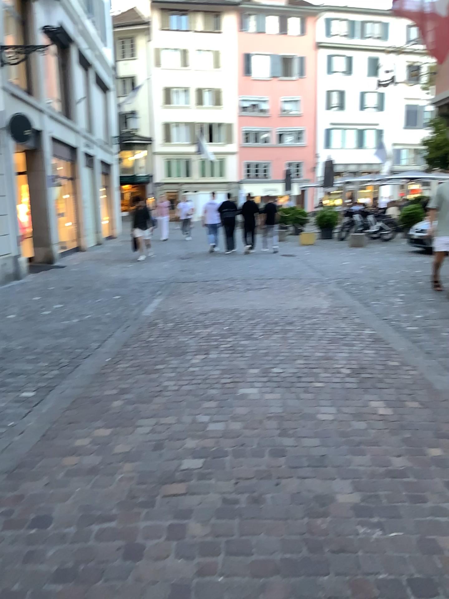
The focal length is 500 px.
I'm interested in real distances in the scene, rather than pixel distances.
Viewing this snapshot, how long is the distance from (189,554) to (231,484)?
0.50m

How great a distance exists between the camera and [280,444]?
105 inches

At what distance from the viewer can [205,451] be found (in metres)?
2.62

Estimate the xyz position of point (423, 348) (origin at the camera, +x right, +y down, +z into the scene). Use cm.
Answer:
(176, 49, 440)

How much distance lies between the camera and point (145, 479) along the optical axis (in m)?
2.37

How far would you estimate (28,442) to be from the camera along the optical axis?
2.88 m

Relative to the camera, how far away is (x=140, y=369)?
4.04 meters

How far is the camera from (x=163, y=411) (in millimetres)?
3168

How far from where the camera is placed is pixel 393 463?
245 cm

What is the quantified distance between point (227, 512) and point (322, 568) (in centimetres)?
48

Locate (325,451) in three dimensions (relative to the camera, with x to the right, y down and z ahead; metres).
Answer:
(0.52, 0.82, 2.57)

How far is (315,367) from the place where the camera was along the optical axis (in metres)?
3.92

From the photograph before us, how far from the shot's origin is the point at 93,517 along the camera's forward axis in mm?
2096

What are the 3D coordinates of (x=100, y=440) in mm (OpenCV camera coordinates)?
(-700, 836, 2836)

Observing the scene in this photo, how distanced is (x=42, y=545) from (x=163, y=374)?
6.56ft

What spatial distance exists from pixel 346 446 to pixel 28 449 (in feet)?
5.74

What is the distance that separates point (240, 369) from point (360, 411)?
111 cm
